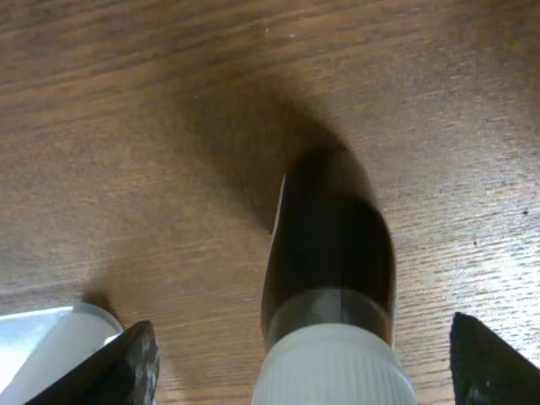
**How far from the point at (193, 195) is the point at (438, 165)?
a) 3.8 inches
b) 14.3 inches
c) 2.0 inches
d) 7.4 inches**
a

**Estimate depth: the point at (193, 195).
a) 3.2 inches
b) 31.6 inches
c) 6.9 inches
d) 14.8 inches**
c

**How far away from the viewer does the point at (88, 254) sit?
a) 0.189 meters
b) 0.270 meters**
a

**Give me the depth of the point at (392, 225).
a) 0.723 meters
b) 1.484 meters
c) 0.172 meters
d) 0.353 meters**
c

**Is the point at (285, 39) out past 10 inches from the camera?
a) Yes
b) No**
b

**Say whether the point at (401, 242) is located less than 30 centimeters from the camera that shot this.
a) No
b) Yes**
b

